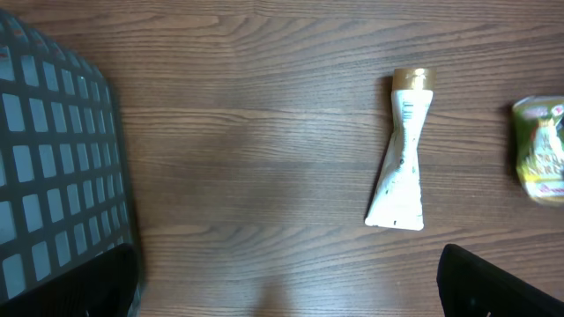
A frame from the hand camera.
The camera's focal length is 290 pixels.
The left-right offset of the tube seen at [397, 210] with respect to the end effector is 0.150 meters to the right.
The off-center distance of the packet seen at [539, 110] from the gripper centerline is 0.326 meters to the right.
The tube lies at roughly 0.376 meters from the camera.
